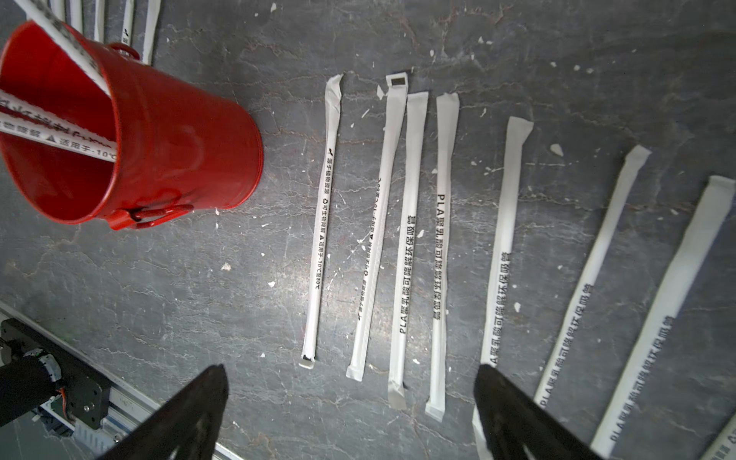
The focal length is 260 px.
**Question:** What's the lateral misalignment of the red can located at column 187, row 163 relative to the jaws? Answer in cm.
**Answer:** left: 10.5 centimeters

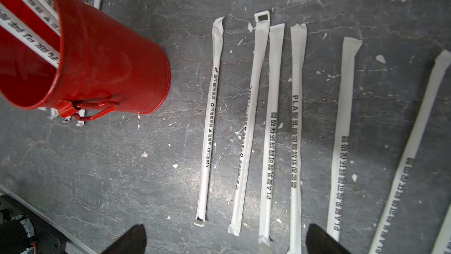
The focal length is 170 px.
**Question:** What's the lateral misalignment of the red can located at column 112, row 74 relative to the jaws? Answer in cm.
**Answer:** left: 10.3 centimeters

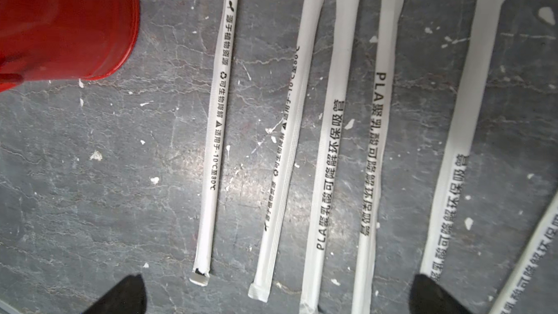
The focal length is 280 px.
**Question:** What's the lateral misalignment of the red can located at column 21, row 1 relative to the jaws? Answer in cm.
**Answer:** left: 11.1 centimeters

